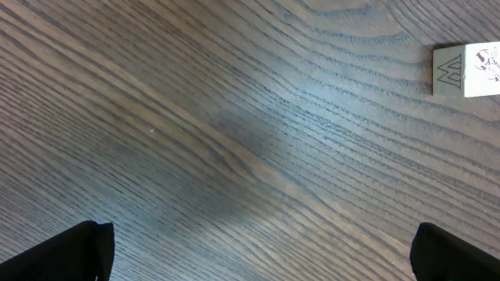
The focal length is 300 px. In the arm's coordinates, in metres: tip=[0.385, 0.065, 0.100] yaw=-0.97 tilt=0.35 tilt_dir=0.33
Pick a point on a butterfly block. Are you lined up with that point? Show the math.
Butterfly block: at (474, 65)
Going straight down, the gripper lands at: (233, 163)
Error right in the picture: about 0.139 m
Error up in the picture: about 0.065 m
Picture right, in the arm's axes = (cos(yaw), sin(yaw)) = (cos(-0.97), sin(-0.97)) = (0.565, -0.825)
Picture up, in the arm's axes = (-sin(yaw), cos(yaw)) = (0.825, 0.565)
Move = error right * picture right + error up * picture up = 0.139 * (0.565, -0.825) + 0.065 * (0.825, 0.565) = (0.132, -0.078) m
Target = tip + move = (0.385, 0.065) + (0.132, -0.078) = (0.517, -0.013) m
Distance to move = sqrt(0.132^2 + (-0.078)^2) = 0.153 m
Lined up (within 0.02 m)? 0.153 >= 0.02, so no
